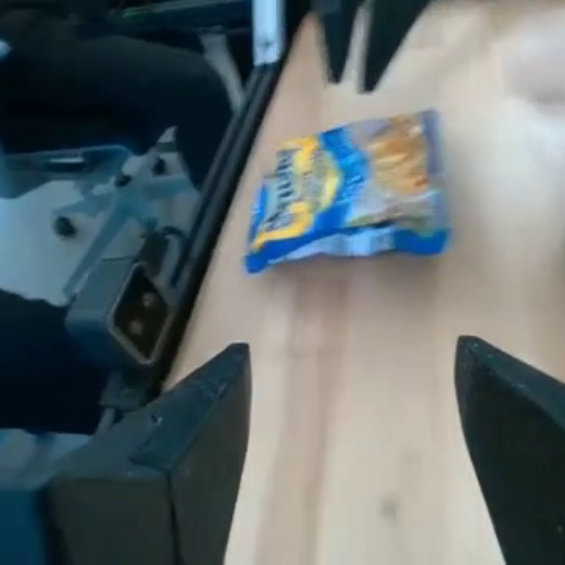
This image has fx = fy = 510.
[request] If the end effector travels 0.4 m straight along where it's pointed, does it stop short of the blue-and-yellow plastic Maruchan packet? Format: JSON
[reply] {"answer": false}
